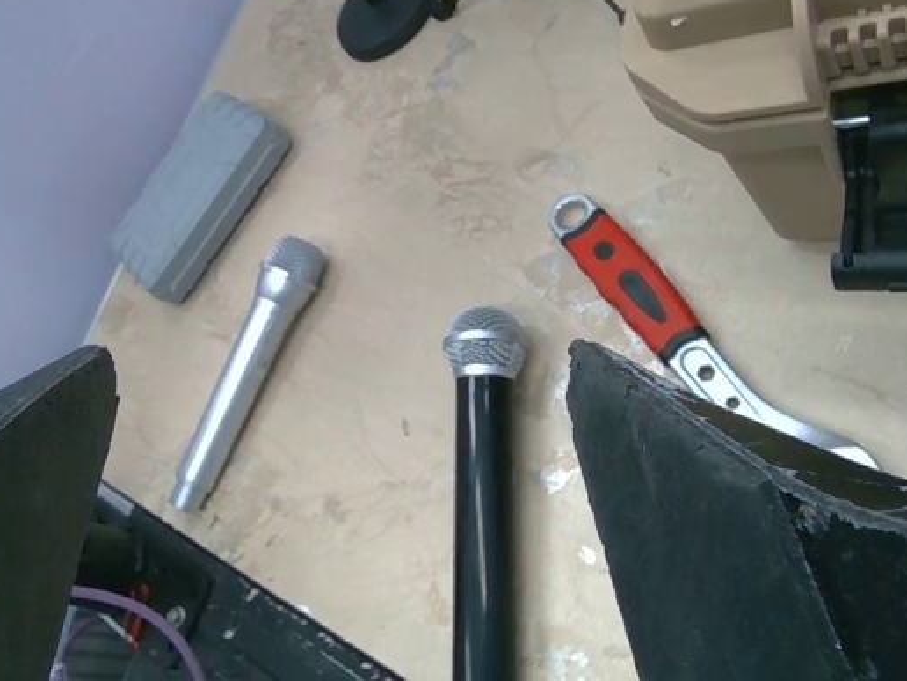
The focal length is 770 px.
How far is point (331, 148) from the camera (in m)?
0.695
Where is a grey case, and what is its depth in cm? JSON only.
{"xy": [227, 152], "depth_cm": 71.2}
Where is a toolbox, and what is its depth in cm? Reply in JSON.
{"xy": [848, 25], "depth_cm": 23.9}
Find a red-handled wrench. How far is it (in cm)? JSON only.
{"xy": [605, 250], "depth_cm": 46.6}
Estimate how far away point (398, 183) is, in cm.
62.3
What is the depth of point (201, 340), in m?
0.702
